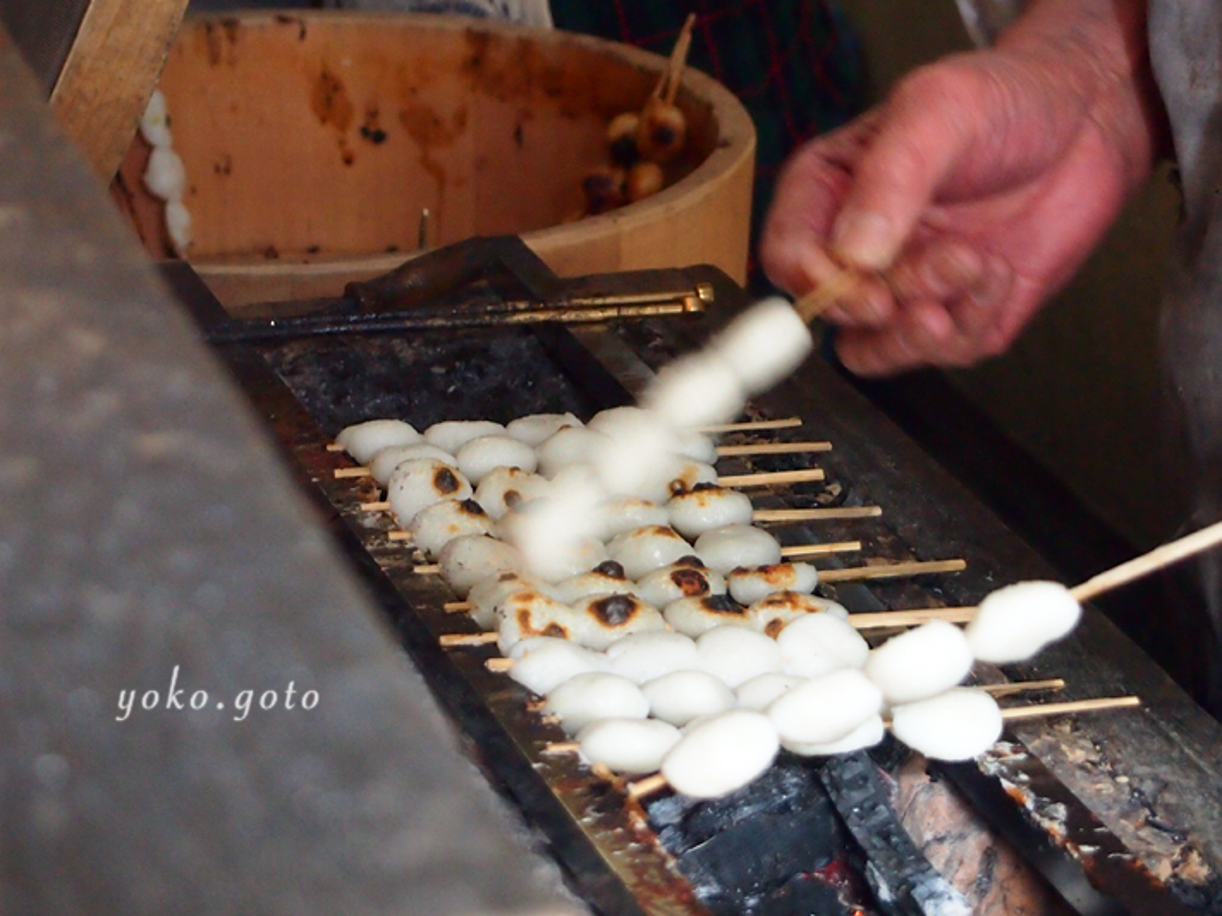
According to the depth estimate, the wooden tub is 1.50 m from the camera.
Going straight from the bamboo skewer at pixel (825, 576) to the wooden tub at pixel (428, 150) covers 0.60 m.
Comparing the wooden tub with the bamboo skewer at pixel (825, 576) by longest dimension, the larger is the wooden tub.
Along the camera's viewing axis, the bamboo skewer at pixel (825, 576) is 0.98 m out.
